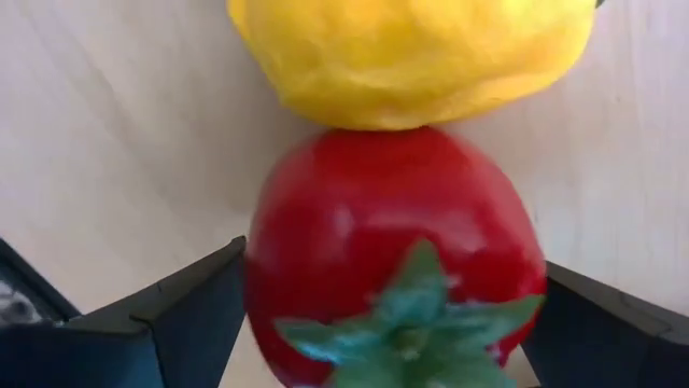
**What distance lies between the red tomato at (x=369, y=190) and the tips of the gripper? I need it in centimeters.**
4.5

